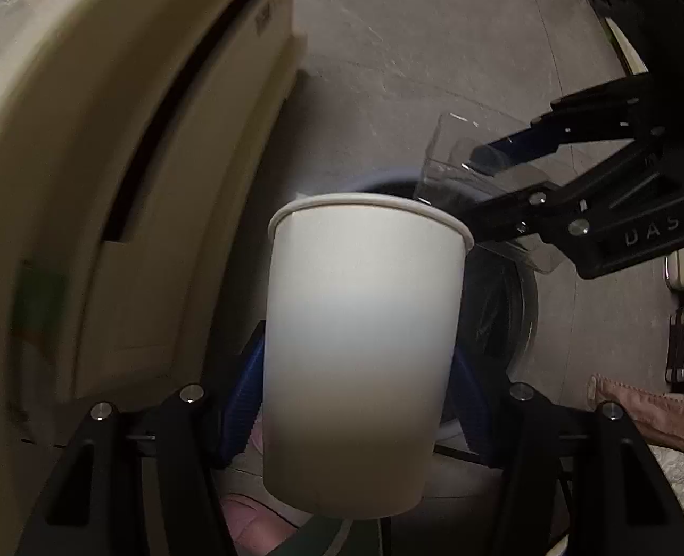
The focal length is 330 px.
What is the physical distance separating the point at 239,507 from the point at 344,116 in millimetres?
718

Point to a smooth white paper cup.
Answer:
(361, 345)

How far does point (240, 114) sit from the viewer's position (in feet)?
1.20

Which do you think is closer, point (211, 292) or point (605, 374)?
point (211, 292)

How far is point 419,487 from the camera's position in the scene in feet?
0.29

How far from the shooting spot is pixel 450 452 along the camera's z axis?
46.7 cm

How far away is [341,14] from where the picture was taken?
24.00 inches

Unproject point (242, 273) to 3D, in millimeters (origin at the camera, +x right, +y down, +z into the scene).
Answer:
(-156, -6, 501)

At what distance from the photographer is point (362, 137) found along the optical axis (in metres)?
0.56

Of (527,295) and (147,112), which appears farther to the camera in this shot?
(527,295)

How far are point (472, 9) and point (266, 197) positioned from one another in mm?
839

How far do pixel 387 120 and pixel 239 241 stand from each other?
0.35 m

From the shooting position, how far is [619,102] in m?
0.09

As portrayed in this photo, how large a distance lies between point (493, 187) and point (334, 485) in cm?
14.4

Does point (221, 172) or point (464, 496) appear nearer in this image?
point (221, 172)

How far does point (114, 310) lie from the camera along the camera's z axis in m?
0.21

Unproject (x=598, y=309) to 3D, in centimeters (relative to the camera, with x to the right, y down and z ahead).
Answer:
(55.8, 8.3, 55.8)

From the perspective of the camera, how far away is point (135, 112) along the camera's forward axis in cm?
17.5
